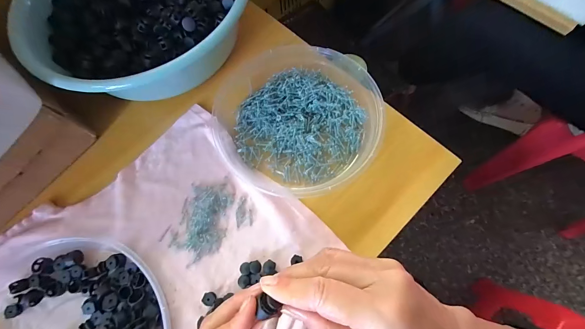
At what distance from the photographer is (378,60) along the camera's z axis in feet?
3.126

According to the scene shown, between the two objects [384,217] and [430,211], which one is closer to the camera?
[384,217]

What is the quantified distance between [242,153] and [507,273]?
88.1 cm

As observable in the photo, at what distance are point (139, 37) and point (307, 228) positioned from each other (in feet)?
1.021

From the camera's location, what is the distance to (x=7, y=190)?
0.308m

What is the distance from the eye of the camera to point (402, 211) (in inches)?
12.28

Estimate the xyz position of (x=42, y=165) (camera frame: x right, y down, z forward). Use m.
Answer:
(-0.307, 0.002, 0.326)

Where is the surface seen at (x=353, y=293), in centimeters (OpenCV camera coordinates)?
(3.7, 7.9, 16.2)

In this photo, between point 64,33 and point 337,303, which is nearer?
point 337,303

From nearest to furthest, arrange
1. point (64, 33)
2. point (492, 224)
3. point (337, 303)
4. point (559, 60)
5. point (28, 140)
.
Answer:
point (337, 303), point (28, 140), point (64, 33), point (559, 60), point (492, 224)

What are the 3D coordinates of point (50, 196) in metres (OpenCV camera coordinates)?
(-0.314, 0.041, 0.344)

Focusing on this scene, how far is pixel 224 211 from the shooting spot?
0.322 m

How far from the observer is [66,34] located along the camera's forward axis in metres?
0.334

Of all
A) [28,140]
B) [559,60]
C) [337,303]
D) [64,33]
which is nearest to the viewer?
[337,303]

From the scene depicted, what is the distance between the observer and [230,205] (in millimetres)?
324

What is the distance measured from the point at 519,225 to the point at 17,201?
1149 millimetres

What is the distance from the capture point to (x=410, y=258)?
775 mm

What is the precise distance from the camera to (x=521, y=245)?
79.8cm

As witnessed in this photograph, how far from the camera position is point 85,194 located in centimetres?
36.2

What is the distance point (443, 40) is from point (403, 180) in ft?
1.984

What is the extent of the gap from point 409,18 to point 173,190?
0.899m

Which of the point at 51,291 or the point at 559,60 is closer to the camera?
the point at 51,291

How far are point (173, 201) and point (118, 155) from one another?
0.424ft
